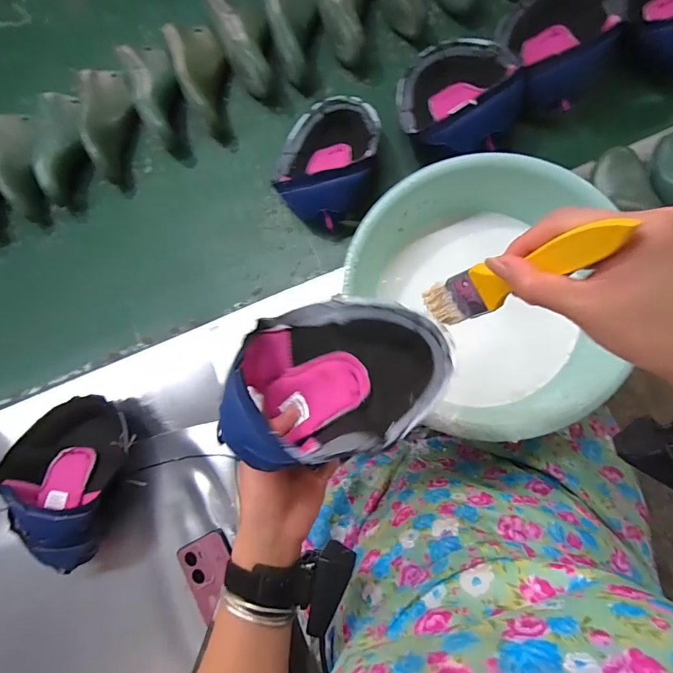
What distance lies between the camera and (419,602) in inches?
12.07

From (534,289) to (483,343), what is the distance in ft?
0.986

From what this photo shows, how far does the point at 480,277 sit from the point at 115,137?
654 millimetres

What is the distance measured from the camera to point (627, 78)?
539 millimetres

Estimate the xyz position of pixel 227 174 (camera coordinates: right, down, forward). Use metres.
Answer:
(-0.176, -0.261, 0.664)

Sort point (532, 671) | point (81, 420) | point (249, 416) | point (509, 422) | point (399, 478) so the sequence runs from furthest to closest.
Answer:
point (81, 420), point (399, 478), point (509, 422), point (249, 416), point (532, 671)

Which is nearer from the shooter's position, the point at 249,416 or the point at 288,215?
the point at 249,416

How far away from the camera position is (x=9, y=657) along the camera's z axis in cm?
62.0

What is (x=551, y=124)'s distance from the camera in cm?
56.7

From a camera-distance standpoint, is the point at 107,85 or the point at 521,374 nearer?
the point at 521,374

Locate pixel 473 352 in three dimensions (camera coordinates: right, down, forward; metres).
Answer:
(0.181, 0.021, 0.531)

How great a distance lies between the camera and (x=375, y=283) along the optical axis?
0.527m

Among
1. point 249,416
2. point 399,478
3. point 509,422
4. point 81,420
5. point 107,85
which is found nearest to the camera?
point 249,416

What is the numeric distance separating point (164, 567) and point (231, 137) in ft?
2.127

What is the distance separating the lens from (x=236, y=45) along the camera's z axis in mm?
615

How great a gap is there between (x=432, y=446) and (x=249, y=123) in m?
0.572

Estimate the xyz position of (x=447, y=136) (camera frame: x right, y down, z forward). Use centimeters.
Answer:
(15.0, -26.8, 54.8)

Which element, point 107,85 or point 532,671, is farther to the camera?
point 107,85

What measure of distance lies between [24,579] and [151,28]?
915mm

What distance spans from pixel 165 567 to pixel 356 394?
1.394 ft

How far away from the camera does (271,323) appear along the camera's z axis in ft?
1.241

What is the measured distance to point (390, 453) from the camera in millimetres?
519

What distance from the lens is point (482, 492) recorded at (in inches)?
15.92
